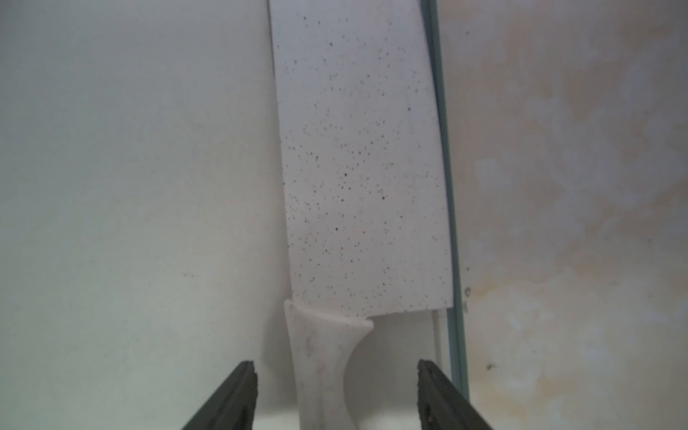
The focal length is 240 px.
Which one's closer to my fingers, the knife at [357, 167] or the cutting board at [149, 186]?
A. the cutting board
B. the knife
B
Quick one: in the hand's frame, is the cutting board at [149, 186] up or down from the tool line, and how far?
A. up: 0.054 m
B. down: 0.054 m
A
